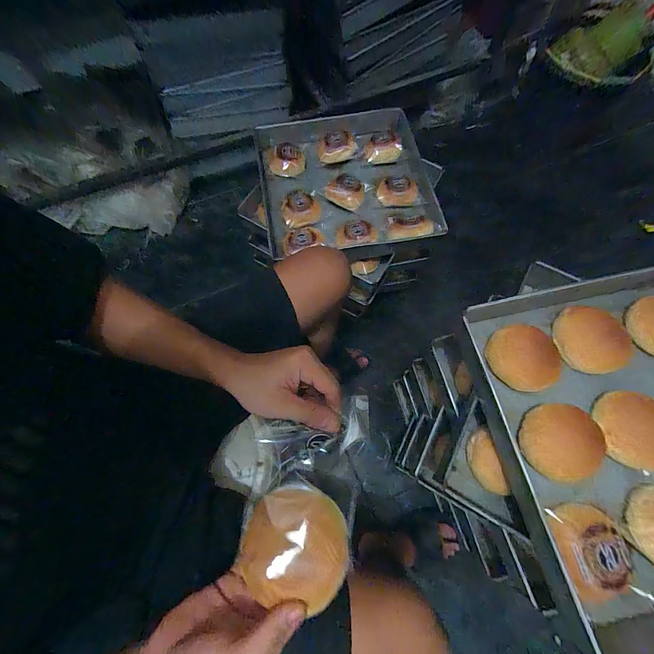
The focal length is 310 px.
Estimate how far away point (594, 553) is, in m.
0.350
